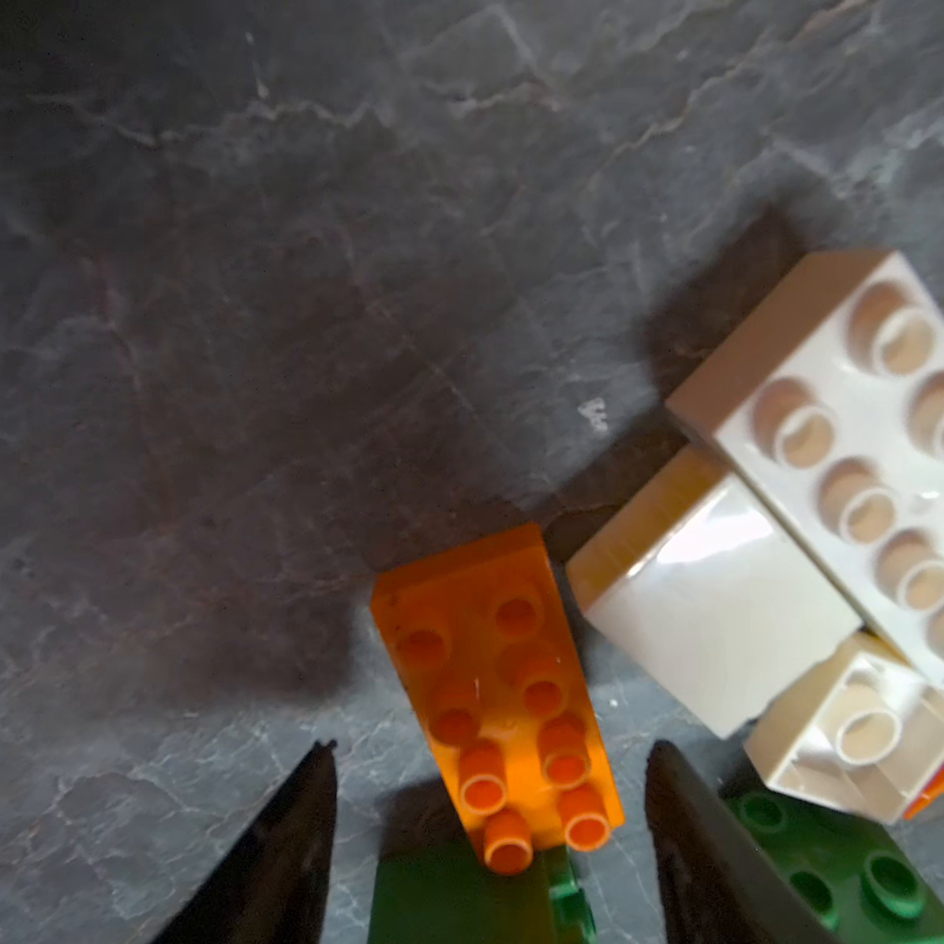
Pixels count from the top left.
### How far should the hand move laterally to line up with the green brick located at (459,897)?
Left 0.7 cm.

### Need to align with the small orange brick located at (499,696): what's my horizontal and vertical correction?
Right 0.1 cm, up 1.0 cm.

### Vertically, in the tool's frame, how far is it from the tool tip's line to the green brick located at (459,897)?
Down 3.5 cm.

